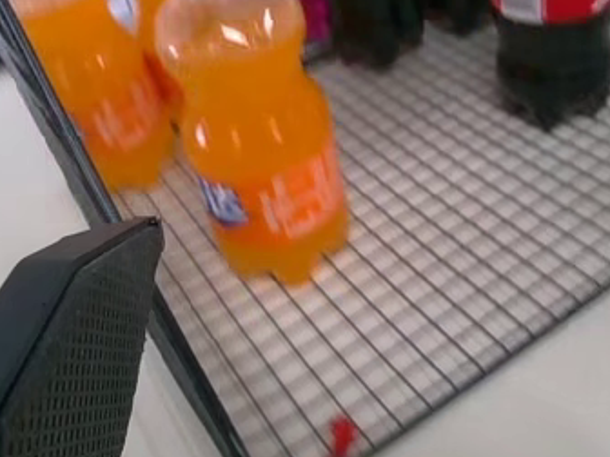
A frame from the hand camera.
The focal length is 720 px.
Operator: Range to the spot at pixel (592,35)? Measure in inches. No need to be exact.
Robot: 13in
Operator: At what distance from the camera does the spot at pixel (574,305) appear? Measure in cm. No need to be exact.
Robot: 27cm
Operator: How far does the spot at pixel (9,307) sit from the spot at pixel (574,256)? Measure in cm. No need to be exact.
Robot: 26cm
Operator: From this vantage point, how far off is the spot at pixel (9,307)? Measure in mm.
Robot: 74mm
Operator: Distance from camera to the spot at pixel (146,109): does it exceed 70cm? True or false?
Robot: False
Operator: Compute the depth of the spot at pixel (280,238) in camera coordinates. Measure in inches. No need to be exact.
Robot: 12in
